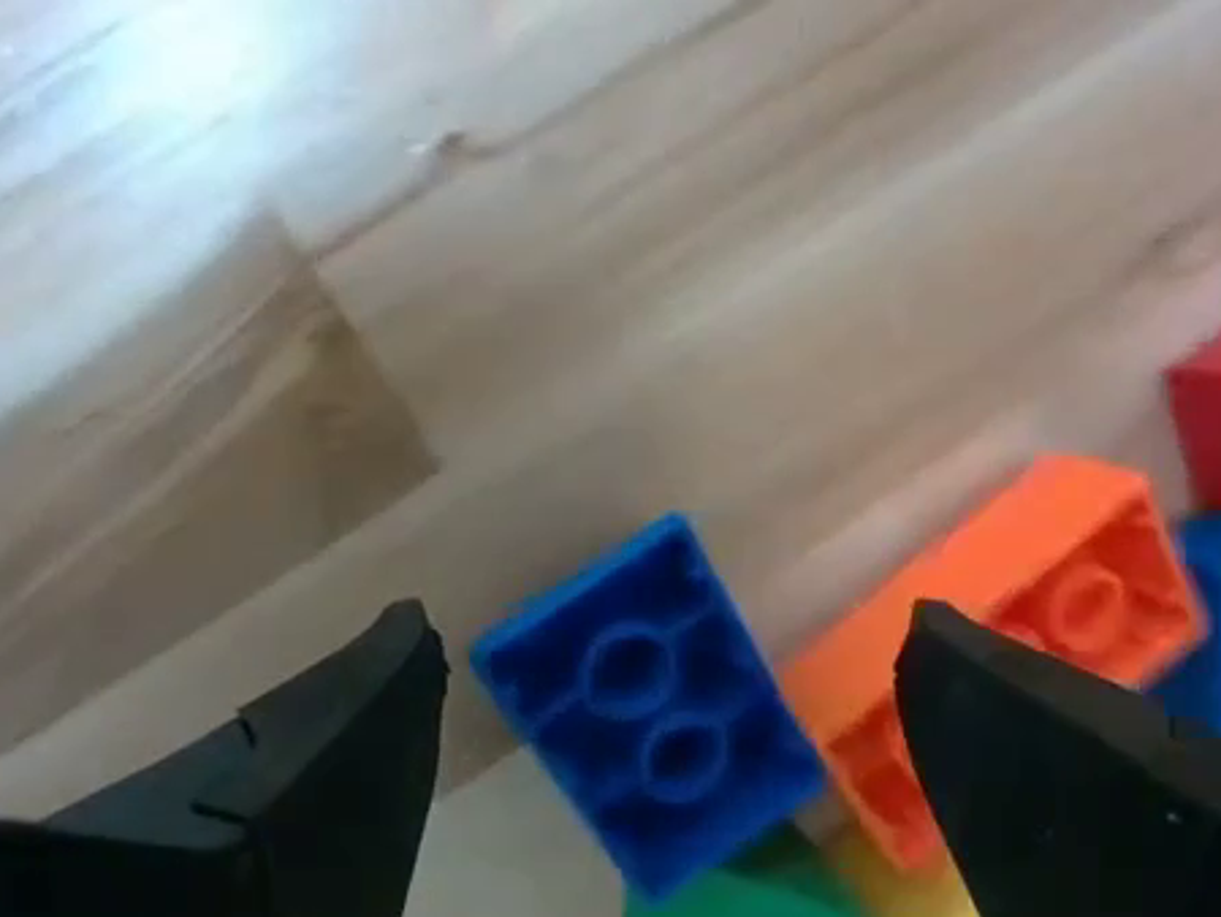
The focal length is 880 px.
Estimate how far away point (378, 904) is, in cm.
8.2
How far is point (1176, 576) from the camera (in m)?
0.134
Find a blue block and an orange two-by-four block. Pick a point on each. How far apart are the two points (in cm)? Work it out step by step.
Blue block: at (622, 674), depth ≈ 11.4 cm
Orange two-by-four block: at (1056, 568), depth ≈ 13.2 cm
Offset in the image plane ≈ 6.8 cm
Depth offset = 13.2 - 11.4 = 1.8 cm
Distance = √(offset in the image plane² + depth offset²) = √(6.8² + 1.8²) = 7.0 cm
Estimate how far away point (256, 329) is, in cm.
11.0
